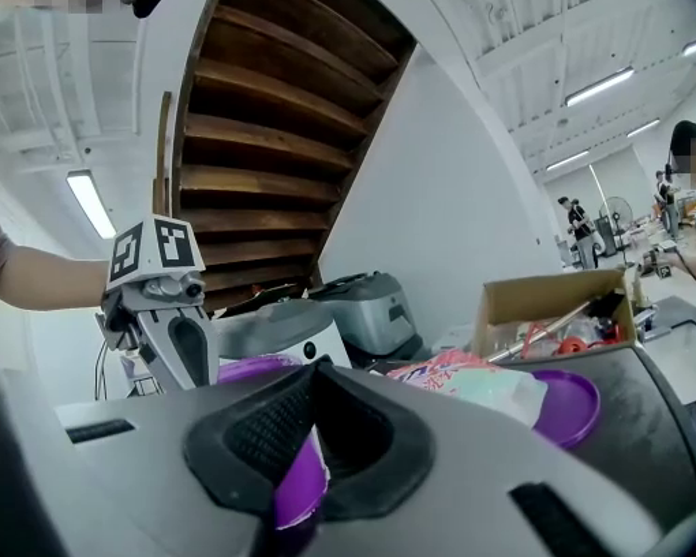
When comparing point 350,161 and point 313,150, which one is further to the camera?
point 350,161

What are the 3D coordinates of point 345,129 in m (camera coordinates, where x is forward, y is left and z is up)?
(1.197, -0.008, 1.010)

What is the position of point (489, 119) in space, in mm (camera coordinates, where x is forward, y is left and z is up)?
(1067, -1019, 1070)

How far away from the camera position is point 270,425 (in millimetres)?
66

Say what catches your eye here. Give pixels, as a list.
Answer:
- purple scoop (300,478)

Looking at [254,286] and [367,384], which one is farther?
[254,286]

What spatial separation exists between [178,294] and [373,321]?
96.8cm

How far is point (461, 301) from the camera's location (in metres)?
1.21

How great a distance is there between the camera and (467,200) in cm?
108.8

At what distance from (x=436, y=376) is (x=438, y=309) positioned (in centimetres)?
112.3

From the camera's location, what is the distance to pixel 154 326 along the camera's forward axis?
0.14 m

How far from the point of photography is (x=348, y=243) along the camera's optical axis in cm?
167.0

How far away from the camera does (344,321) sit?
110.8 cm

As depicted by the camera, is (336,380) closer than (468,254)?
Yes

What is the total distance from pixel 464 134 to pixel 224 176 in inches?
56.73

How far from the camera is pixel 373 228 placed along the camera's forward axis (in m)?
1.50

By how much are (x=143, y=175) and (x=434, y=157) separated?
2416 millimetres

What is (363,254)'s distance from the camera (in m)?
1.60
